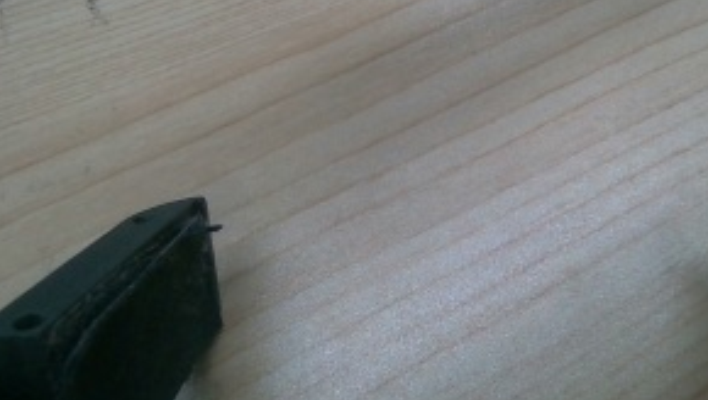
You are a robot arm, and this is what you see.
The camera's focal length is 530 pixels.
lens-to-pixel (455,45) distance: 12.1 cm
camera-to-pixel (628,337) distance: 8.9 cm
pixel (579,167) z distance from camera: 10.4 cm
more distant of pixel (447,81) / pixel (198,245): pixel (447,81)
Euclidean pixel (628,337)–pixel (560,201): 2.8 cm
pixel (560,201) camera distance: 10.2 cm
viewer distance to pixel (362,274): 10.1 cm
